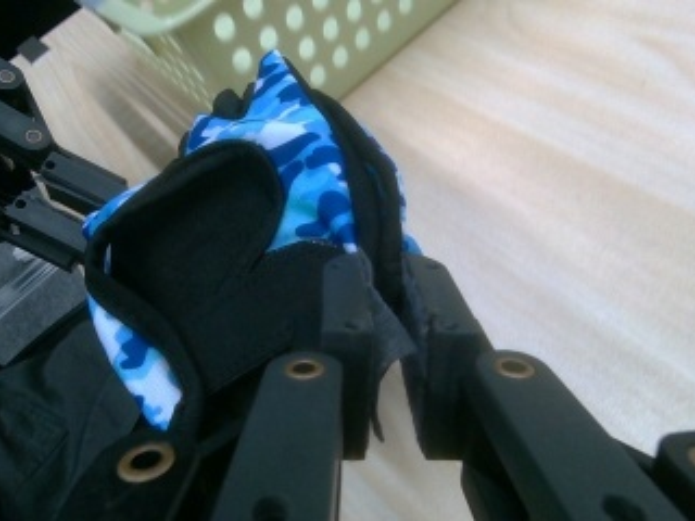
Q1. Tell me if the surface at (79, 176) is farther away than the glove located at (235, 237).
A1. Yes

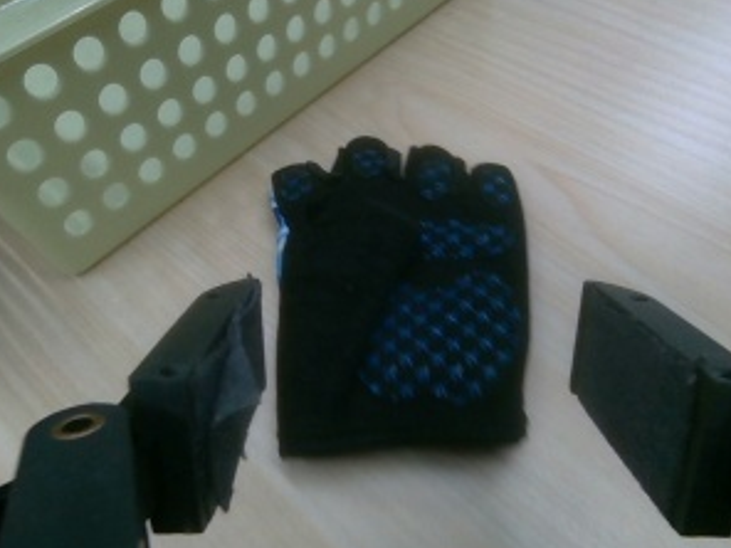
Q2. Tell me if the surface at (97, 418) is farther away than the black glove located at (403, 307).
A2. No

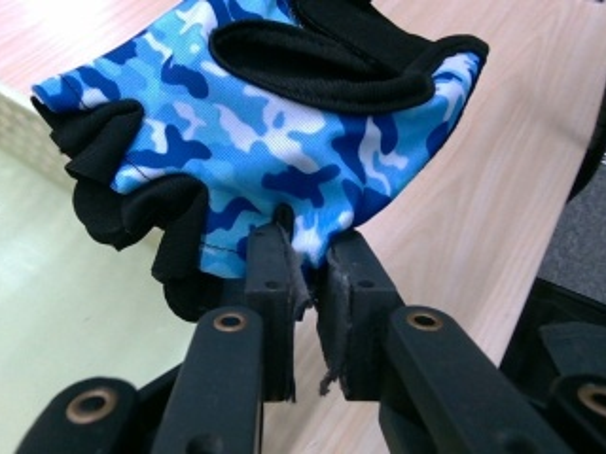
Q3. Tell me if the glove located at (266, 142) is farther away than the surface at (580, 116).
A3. No

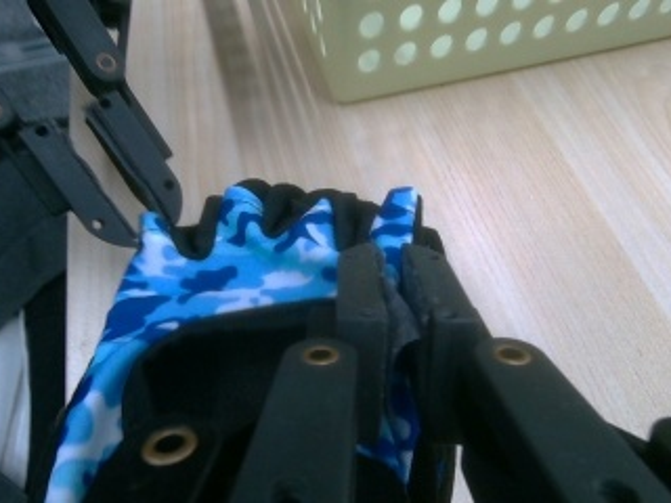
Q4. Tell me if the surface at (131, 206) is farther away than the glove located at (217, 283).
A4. Yes

